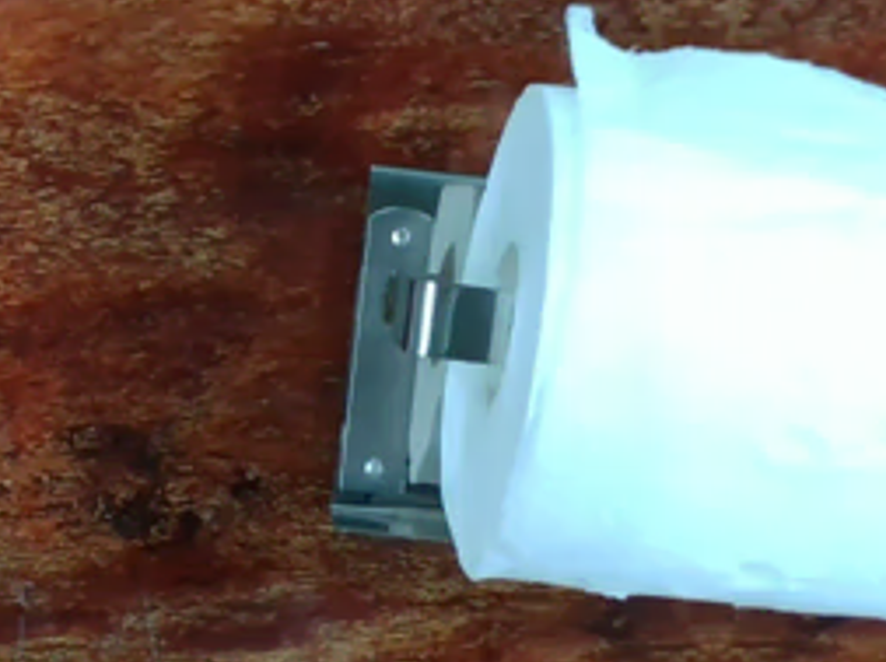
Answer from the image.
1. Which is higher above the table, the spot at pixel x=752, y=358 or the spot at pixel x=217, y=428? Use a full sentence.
Of the spot at pixel x=752, y=358 and the spot at pixel x=217, y=428, the spot at pixel x=752, y=358 is higher.
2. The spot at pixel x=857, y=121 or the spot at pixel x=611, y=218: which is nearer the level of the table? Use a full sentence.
Of the spot at pixel x=857, y=121 and the spot at pixel x=611, y=218, the spot at pixel x=857, y=121 is lower.
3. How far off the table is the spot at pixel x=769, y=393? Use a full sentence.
Measured up from the table, the spot at pixel x=769, y=393 is at 120mm.
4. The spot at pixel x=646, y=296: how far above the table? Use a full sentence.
Relative to the table, the height of the spot at pixel x=646, y=296 is 122mm.
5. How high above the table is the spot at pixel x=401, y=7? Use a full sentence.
The spot at pixel x=401, y=7 is 0mm above the table.
